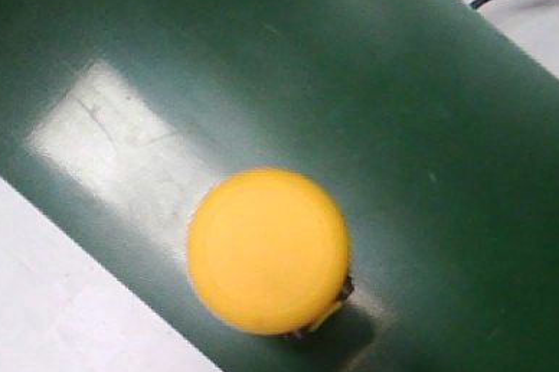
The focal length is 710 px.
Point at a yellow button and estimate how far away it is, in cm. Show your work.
Position in the image: (270, 241)
Edges: (270, 167), (270, 333)
Size in the image = 333 − 167 = 166 px
Physical size ≈ 3.0 cm
Depth = focal length × physical size ÷ size in the image = 710 × 3.0 ÷ 166 = 12.8 cm
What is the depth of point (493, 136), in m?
0.24
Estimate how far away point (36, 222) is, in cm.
31.3
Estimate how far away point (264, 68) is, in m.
0.24
